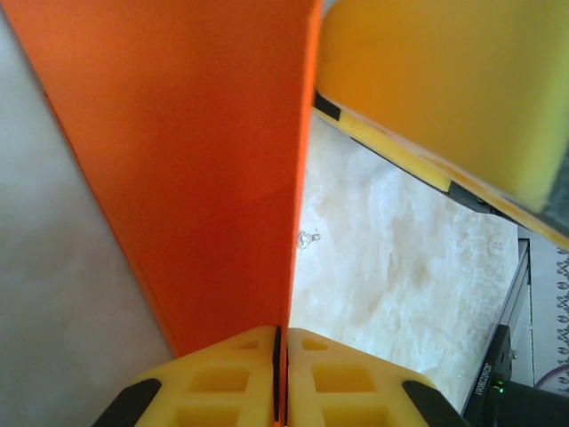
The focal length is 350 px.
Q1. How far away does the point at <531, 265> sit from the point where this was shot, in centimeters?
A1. 55.2 centimeters

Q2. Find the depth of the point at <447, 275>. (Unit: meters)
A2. 0.254 meters

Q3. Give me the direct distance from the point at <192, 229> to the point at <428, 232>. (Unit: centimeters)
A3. 18.0 centimeters

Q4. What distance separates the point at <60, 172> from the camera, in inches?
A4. 2.8 inches

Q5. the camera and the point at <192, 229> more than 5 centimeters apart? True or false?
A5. true

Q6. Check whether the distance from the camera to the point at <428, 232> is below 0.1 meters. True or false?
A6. false

